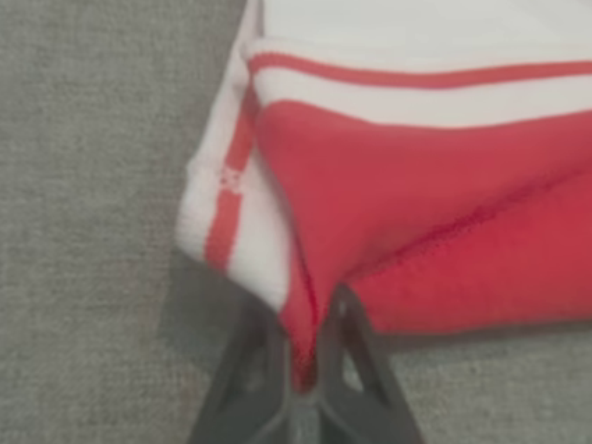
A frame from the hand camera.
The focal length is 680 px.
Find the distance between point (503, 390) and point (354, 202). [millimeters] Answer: 46 mm.
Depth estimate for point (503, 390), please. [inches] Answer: 5 in.
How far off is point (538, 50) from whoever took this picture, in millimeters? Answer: 150 mm.
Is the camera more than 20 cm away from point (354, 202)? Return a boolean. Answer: False
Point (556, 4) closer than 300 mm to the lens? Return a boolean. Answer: True
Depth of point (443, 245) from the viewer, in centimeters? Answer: 13 cm.
